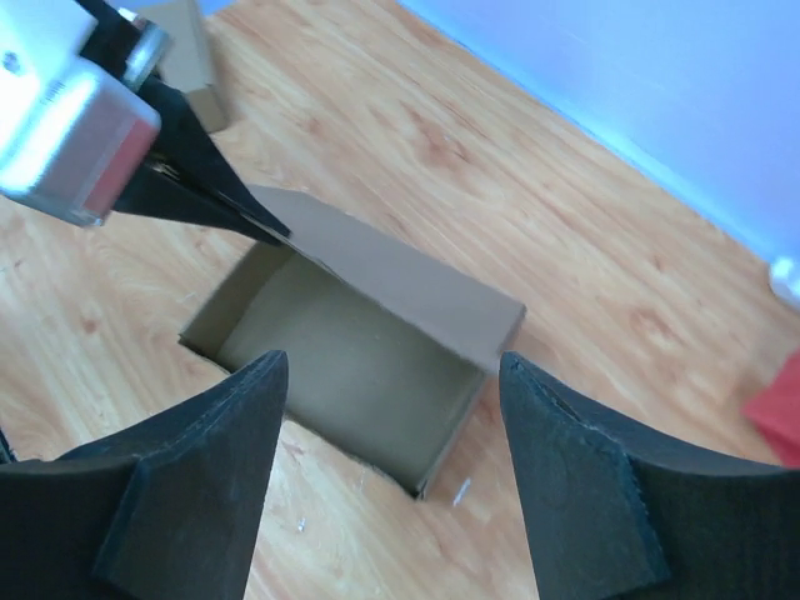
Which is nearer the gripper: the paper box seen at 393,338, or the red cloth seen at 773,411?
the paper box
